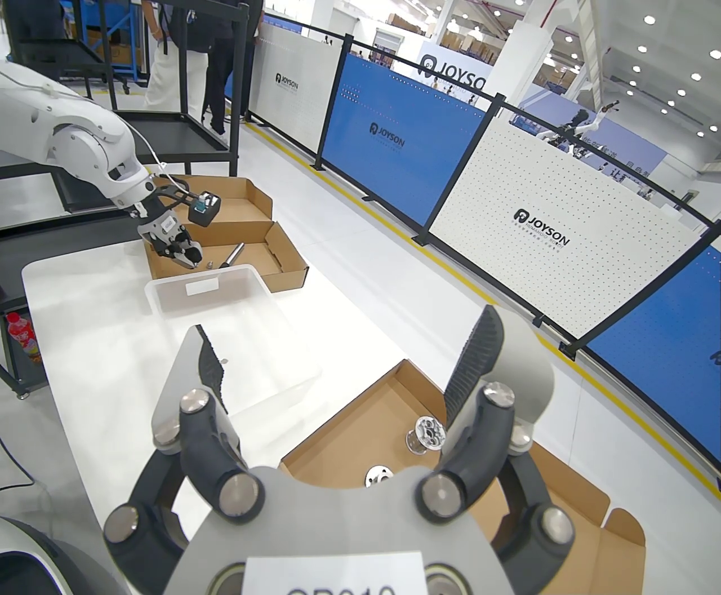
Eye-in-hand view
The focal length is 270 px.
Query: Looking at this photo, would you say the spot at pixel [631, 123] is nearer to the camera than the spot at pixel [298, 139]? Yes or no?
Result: No
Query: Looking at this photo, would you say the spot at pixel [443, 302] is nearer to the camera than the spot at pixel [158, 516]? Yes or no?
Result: No
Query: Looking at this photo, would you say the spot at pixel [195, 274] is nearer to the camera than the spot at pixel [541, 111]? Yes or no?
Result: Yes
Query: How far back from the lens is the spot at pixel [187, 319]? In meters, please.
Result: 0.52 meters
